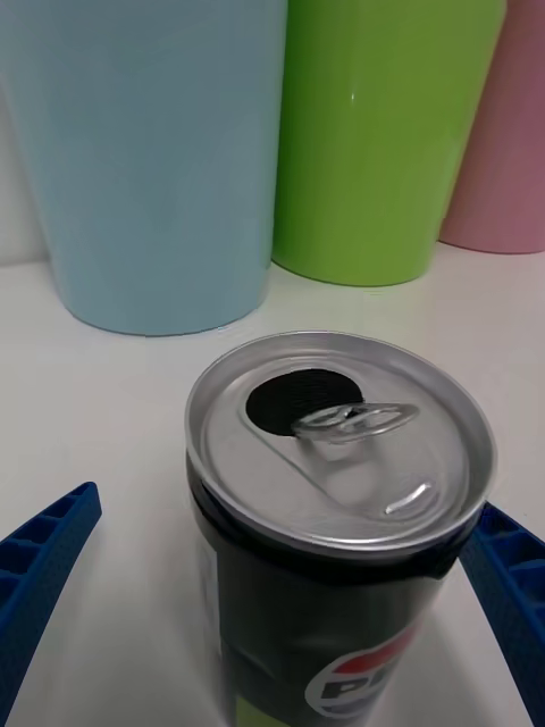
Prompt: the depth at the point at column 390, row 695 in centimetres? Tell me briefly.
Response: About 13.0 cm from the camera.

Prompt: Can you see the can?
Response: Yes

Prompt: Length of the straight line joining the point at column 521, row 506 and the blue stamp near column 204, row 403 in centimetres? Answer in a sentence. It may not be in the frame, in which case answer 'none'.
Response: none

